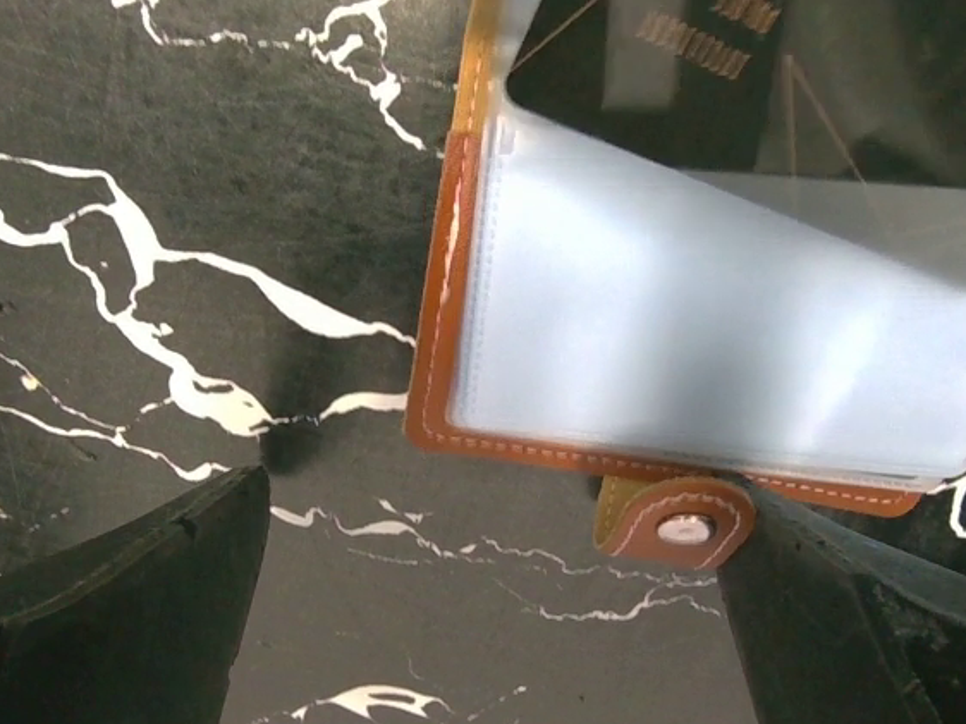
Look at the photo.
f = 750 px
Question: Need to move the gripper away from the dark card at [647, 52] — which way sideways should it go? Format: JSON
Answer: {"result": "left"}

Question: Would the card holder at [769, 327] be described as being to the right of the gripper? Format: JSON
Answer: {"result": true}

